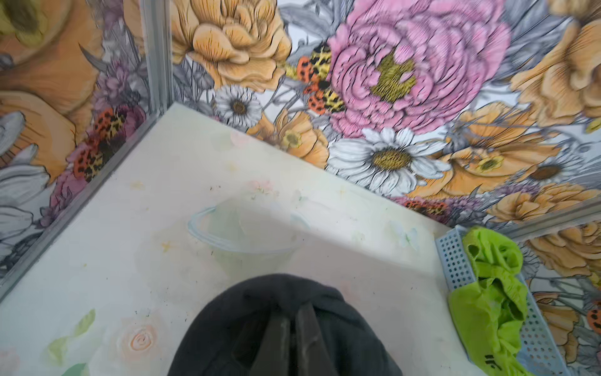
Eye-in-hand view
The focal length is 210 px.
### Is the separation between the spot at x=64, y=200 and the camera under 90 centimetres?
Yes

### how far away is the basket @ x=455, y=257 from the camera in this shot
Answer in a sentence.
The z-distance from the camera to the basket @ x=455, y=257 is 62.2 centimetres.

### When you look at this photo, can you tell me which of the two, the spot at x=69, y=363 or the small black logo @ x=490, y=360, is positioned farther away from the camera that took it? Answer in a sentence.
Between the spot at x=69, y=363 and the small black logo @ x=490, y=360, the object deeper in the scene is the small black logo @ x=490, y=360.

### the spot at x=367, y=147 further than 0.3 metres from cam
Yes

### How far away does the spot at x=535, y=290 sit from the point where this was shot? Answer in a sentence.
The depth of the spot at x=535, y=290 is 66.5 centimetres.

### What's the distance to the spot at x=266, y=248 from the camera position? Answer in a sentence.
In camera coordinates, the spot at x=266, y=248 has a depth of 46.4 centimetres.

